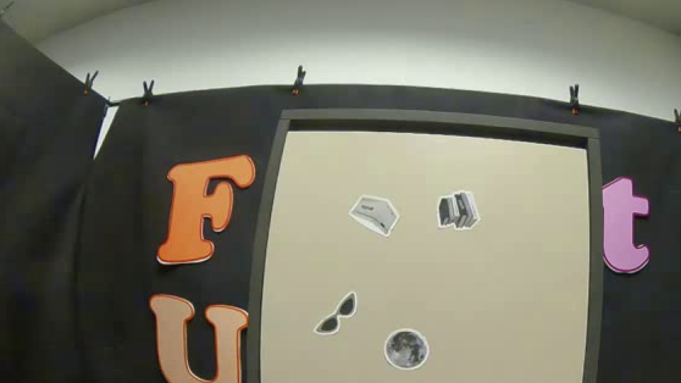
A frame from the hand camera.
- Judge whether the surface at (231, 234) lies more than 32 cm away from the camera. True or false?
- True.
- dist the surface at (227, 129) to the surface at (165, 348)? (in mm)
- Roughly 449 mm.
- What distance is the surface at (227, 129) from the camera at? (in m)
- Roughly 0.717 m.
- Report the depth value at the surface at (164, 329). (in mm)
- Roughly 595 mm.
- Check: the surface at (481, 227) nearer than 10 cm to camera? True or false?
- False.
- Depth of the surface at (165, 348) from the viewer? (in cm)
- Roughly 58.4 cm.
